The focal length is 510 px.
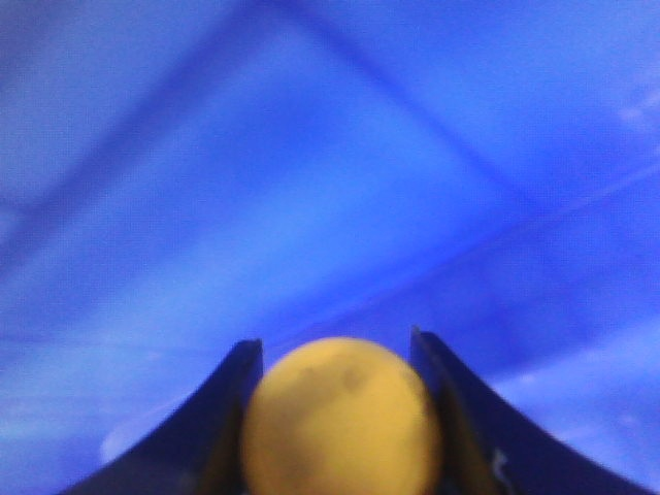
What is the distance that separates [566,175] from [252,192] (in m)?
0.09

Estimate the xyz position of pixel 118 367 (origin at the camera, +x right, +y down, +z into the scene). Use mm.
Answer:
(-87, 55, 214)

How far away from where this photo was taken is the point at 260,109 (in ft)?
0.34

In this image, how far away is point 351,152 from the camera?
12.1 centimetres

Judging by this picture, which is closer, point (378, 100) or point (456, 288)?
point (378, 100)

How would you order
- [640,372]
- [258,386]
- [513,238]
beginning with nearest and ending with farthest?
1. [258,386]
2. [640,372]
3. [513,238]

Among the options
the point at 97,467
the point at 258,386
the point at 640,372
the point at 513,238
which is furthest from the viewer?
the point at 97,467

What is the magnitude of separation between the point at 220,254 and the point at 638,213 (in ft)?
0.42

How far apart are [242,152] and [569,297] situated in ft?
0.38

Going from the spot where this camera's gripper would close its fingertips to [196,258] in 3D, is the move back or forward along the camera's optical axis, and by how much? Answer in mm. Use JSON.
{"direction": "forward", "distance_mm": 32}

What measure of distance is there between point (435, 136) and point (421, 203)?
0.03 meters

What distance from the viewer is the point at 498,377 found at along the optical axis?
0.556 ft

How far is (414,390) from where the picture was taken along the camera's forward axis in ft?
0.30

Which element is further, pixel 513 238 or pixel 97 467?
pixel 97 467

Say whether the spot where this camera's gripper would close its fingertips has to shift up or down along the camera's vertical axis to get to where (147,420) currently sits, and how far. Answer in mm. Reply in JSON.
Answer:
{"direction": "down", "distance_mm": 68}

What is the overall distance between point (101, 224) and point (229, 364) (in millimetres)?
53

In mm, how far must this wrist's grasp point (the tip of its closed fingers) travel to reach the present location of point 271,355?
118

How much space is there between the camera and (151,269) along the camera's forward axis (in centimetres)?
14.9

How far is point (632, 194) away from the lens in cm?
15.9

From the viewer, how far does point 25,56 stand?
0.08 meters

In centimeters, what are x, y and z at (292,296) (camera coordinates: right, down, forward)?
(-1.3, 2.3, 18.8)

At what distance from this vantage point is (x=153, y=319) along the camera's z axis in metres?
0.18

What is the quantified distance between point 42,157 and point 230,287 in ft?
0.26

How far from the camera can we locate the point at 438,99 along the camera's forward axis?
0.365 ft

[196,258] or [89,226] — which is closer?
[89,226]

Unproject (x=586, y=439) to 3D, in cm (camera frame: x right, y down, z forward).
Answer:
(7.6, 6.0, 15.0)

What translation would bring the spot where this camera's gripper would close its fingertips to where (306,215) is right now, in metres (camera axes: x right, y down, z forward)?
(-0.009, -0.038, 0.024)
